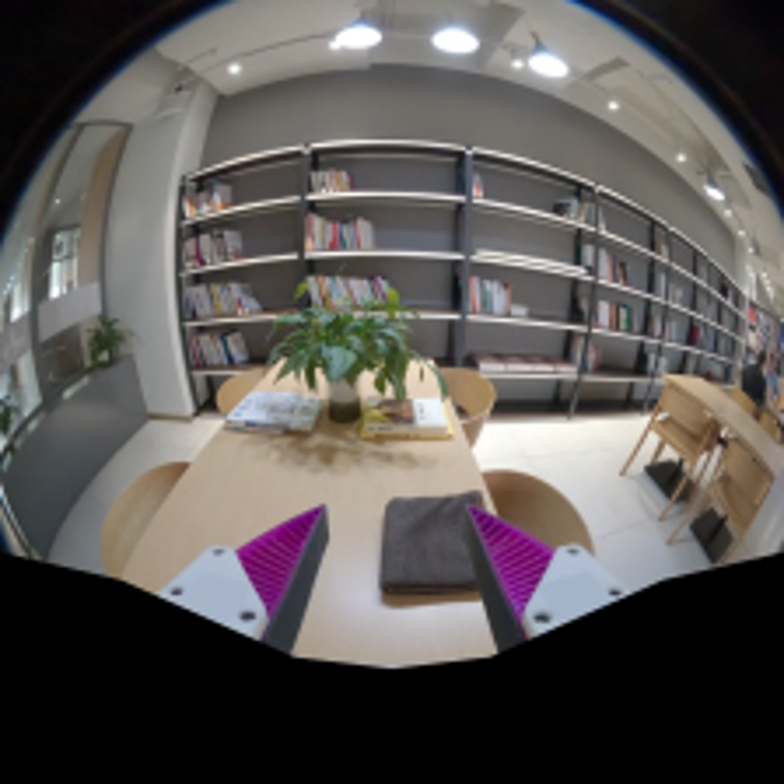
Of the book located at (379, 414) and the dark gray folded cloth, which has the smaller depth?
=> The dark gray folded cloth
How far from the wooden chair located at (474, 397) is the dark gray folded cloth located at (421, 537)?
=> 85.7 centimetres
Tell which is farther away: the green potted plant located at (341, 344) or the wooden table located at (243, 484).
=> The green potted plant
